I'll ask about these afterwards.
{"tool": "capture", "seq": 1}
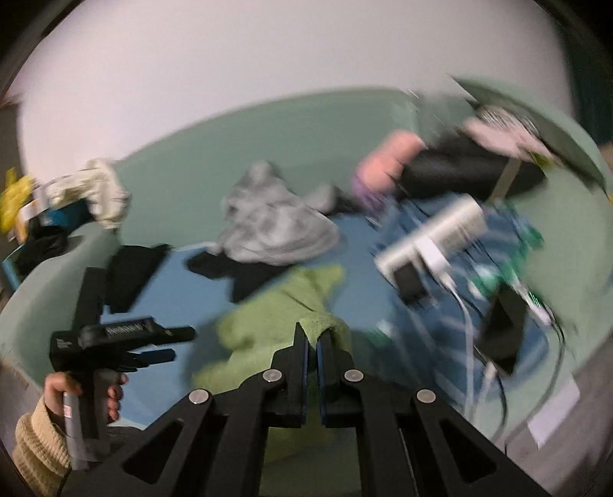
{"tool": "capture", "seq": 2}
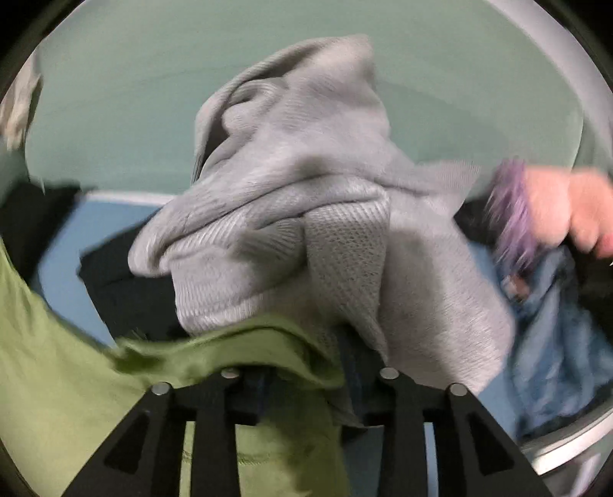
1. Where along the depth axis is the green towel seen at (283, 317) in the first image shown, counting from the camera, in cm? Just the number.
41.2
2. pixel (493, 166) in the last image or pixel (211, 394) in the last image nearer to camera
pixel (211, 394) in the last image
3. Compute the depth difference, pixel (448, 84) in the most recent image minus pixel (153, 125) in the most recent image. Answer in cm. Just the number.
-3.0
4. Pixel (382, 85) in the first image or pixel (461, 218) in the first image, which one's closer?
pixel (461, 218) in the first image
